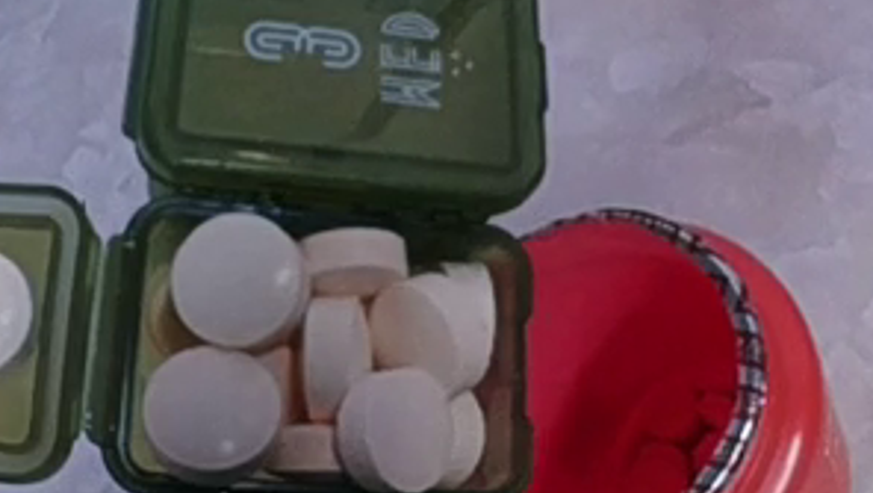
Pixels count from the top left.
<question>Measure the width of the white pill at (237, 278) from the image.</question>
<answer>0.5 in</answer>
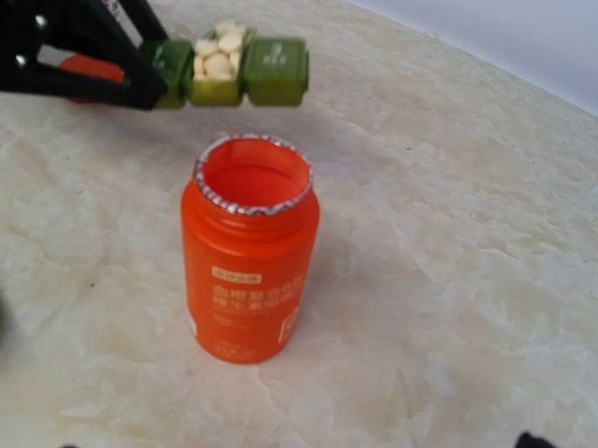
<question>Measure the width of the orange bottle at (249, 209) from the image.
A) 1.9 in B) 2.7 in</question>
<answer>A</answer>
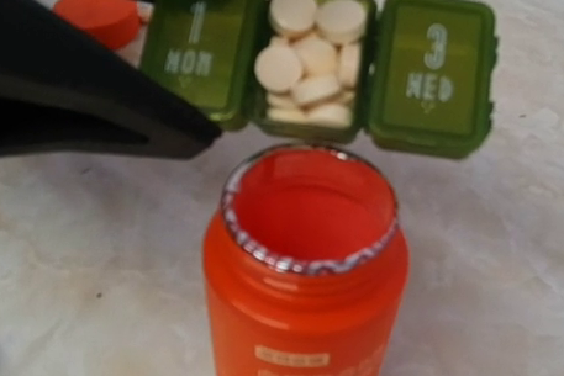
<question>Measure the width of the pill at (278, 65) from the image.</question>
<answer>0.4 in</answer>
